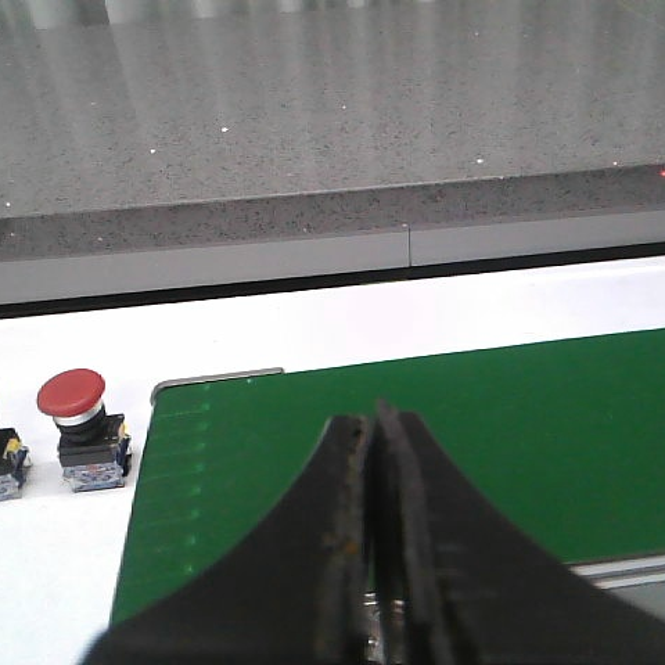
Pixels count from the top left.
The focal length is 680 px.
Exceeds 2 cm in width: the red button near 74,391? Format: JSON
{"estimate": true}
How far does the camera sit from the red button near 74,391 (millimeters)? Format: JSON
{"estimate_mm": 405}
